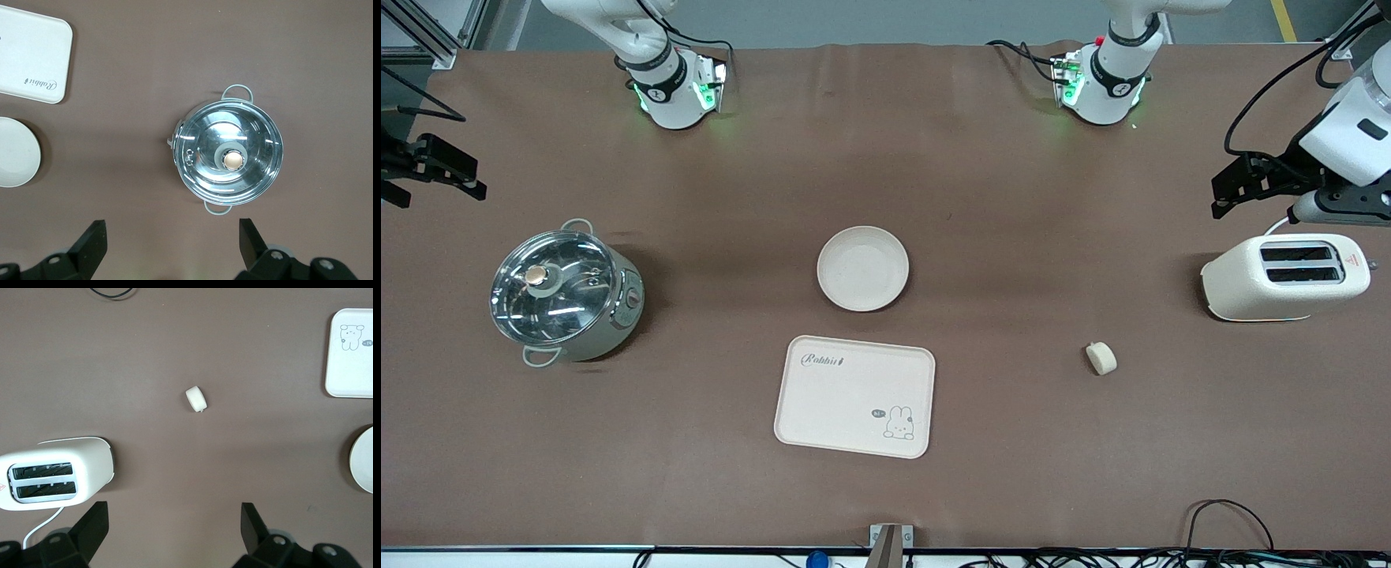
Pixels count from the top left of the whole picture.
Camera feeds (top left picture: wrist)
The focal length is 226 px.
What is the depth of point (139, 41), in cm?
58.7
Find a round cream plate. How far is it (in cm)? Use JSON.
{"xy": [17, 152], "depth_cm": 63.4}
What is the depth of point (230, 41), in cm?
58.5
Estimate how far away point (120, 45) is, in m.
0.589
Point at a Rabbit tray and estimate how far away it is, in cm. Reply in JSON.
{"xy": [32, 55], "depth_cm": 59.0}
